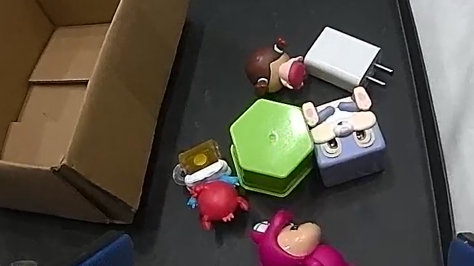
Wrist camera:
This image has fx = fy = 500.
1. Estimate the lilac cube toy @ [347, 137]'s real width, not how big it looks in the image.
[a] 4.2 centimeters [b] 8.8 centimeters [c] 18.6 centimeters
[a]
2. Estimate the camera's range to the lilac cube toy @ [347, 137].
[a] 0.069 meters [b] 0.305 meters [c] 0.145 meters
[b]
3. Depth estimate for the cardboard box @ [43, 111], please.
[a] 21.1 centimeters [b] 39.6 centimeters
[b]
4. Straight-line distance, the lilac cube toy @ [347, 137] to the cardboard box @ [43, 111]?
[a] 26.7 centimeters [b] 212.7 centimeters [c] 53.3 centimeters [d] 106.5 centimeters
[a]
